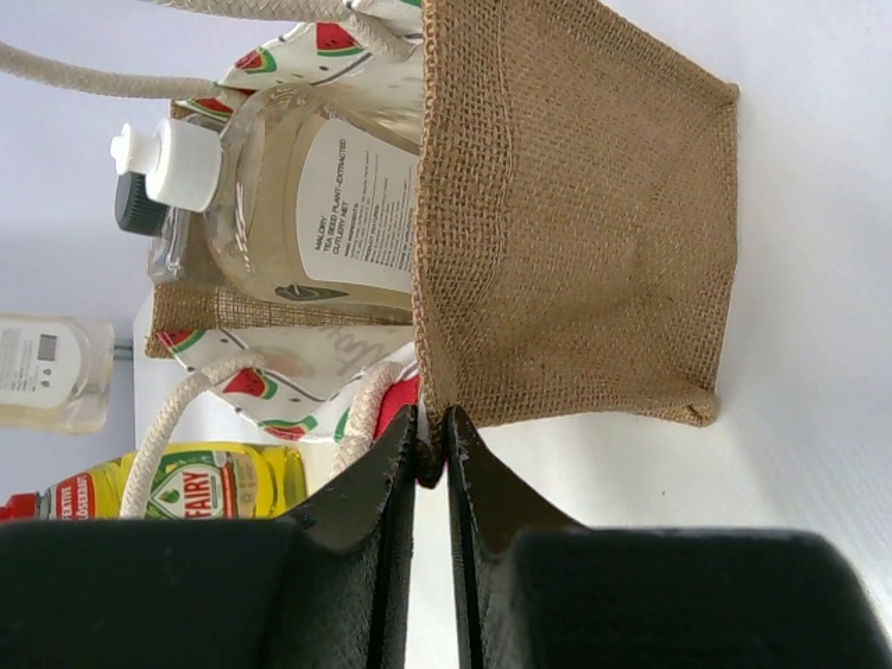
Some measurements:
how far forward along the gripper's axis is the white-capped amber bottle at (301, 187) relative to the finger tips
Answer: Looks like 10 centimeters.
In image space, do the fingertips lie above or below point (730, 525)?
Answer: The fingertips appear above point (730, 525) in the photo.
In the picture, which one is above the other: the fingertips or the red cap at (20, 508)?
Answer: In the picture, the fingertips are above the red cap at (20, 508).
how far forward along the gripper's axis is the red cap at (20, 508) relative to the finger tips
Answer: Looks like 6 centimeters.
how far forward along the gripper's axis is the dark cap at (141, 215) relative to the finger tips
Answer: Looks like 12 centimeters.
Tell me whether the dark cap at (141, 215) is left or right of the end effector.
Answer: Left, as far as I can tell.
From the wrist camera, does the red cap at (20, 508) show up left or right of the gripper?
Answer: Confirmed: left.
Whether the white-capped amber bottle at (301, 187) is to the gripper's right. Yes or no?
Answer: no
